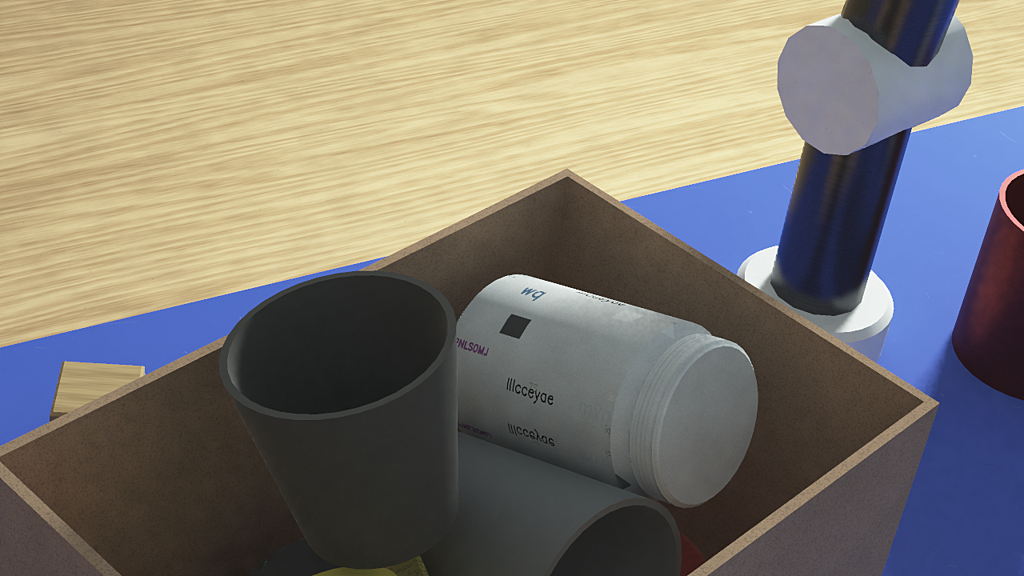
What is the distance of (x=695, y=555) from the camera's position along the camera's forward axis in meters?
0.781

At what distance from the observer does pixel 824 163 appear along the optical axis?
0.936 meters

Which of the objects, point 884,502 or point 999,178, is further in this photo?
point 999,178

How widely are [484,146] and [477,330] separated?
1.936 m

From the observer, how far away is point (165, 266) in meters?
2.371

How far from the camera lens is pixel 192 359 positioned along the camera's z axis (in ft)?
2.269

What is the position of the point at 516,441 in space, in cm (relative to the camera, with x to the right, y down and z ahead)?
(0.2, 6.2, 75.1)

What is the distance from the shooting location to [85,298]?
230.0 cm

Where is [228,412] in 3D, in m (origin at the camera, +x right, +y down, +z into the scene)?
(-0.111, 0.049, 0.723)

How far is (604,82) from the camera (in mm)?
2862

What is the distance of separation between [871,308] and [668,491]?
1.057 ft

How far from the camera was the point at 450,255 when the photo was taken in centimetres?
78.2

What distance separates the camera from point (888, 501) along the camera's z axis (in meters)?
0.737

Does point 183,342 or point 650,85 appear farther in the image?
point 650,85

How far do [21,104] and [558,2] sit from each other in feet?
2.968

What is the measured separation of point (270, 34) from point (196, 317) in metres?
1.933

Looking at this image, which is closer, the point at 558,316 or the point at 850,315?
the point at 558,316
